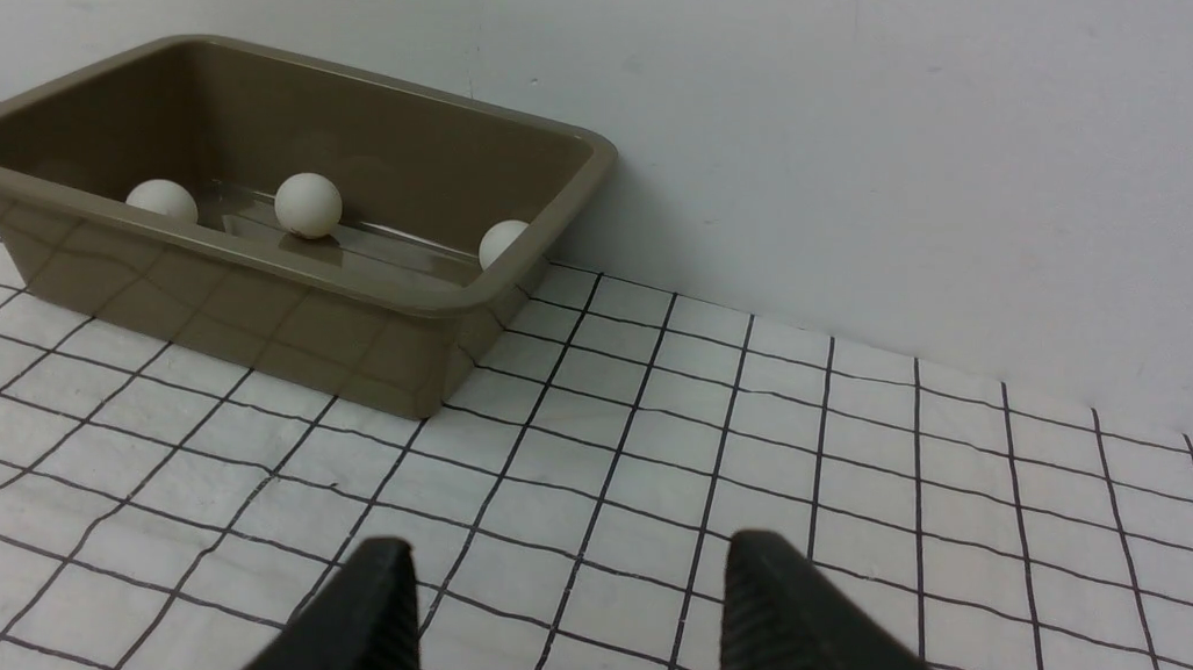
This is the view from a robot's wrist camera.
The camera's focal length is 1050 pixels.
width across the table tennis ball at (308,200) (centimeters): 4
